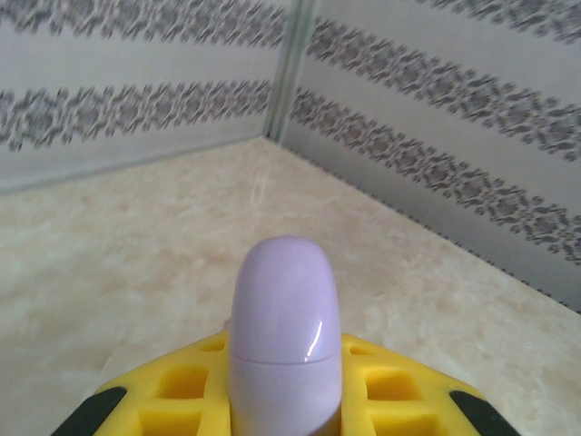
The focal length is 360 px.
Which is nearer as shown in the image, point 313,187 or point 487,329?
point 487,329

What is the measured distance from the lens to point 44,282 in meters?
0.328

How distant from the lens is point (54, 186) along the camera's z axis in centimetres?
44.5

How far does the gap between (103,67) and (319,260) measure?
1.652ft

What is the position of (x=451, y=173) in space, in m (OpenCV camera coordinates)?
(0.288, -0.081, 0.612)

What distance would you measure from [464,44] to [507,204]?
0.858 feet

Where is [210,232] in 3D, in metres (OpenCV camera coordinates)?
(-0.093, 0.014, 0.448)

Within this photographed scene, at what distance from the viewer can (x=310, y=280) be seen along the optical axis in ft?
0.208

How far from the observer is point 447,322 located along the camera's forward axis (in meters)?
0.420

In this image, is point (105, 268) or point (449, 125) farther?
point (449, 125)

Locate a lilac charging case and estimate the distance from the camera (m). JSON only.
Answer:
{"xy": [284, 327], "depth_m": 0.057}

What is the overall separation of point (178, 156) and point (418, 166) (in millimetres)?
426

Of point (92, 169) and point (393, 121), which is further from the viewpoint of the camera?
point (393, 121)

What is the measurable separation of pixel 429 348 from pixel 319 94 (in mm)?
525

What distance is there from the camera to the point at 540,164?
53.0 centimetres

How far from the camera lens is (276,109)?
2.514 feet

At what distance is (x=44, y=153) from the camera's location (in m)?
0.455

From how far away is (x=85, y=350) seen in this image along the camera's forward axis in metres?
0.286
